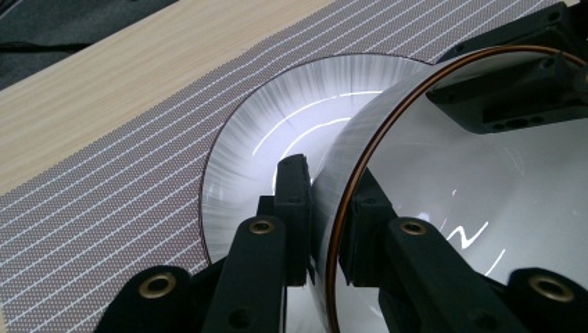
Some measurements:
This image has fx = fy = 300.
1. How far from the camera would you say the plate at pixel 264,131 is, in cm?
Roughly 19.8 cm.
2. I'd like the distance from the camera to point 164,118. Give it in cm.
Roughly 23.0 cm.
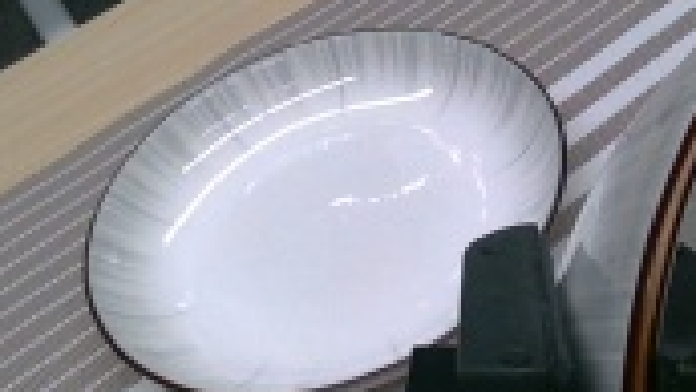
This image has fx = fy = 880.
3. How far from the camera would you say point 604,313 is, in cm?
Roughly 7.8 cm.
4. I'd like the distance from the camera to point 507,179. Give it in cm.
Roughly 33.0 cm.
